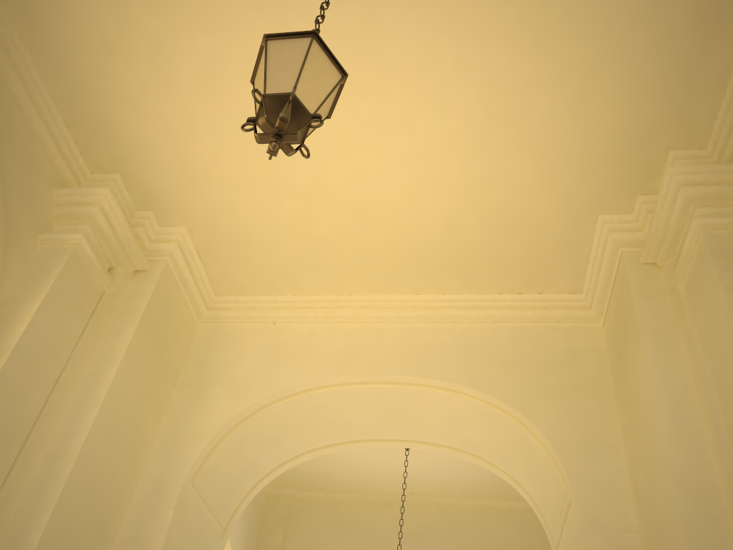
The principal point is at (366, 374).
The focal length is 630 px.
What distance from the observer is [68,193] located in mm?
5714

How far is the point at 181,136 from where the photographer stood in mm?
5649

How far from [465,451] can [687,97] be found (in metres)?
4.09

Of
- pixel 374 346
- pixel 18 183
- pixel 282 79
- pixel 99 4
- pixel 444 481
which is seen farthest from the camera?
pixel 444 481

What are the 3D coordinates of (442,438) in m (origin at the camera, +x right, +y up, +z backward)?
(0.87, -0.73, -7.18)

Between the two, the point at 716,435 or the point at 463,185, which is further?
the point at 463,185

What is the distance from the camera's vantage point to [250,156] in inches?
226

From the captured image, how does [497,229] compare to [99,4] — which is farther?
[497,229]

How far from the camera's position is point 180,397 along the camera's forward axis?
21.7 ft

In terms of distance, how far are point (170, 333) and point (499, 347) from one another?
344 centimetres

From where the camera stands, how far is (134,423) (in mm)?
5885

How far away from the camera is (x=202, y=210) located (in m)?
6.28

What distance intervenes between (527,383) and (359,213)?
2.34 m

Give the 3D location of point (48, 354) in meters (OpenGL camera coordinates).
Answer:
(-2.63, 0.17, -5.18)

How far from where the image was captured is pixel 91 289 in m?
5.76

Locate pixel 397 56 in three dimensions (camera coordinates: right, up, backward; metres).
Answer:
(0.24, 2.48, -4.88)

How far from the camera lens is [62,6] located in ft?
16.0

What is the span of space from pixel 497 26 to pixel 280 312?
3624 mm

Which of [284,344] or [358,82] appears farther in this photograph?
[284,344]

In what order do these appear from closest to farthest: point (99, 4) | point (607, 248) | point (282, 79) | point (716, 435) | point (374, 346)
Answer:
point (282, 79), point (716, 435), point (99, 4), point (607, 248), point (374, 346)

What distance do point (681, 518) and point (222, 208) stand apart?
4.84m

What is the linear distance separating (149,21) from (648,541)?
5.58 m

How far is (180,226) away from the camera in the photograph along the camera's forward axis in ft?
21.2
